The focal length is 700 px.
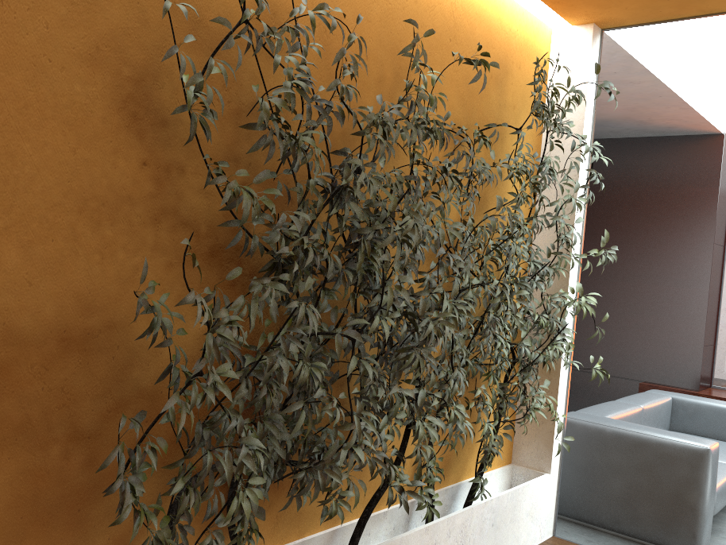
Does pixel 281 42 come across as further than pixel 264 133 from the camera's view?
No

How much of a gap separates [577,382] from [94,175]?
621 centimetres

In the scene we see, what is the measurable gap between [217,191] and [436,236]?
835 mm

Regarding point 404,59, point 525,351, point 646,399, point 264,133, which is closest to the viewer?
point 264,133

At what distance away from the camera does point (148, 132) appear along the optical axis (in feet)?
7.01

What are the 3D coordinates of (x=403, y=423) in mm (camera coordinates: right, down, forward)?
(156, 587, 2728)

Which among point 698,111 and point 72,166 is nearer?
point 72,166

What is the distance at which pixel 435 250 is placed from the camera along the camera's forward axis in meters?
3.10

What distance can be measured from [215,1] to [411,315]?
1.21 m

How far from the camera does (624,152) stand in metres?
7.06

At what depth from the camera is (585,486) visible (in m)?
4.38

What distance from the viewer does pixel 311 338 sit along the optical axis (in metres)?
2.40

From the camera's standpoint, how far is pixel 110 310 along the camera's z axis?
6.83 ft

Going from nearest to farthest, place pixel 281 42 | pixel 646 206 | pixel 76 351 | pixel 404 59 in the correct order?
pixel 76 351 < pixel 281 42 < pixel 404 59 < pixel 646 206

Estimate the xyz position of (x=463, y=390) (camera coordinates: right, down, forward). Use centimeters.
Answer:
(42, 50, 296)

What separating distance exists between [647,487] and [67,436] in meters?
3.40

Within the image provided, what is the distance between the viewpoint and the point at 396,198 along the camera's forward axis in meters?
2.63

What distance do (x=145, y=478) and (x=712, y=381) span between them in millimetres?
6492

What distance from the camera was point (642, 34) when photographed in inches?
183

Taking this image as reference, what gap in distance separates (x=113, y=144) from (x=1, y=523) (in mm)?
1086

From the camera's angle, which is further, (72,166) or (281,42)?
(281,42)

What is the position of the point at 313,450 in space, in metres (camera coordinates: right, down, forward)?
(-0.17, 0.63, 2.48)

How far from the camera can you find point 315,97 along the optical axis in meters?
2.46
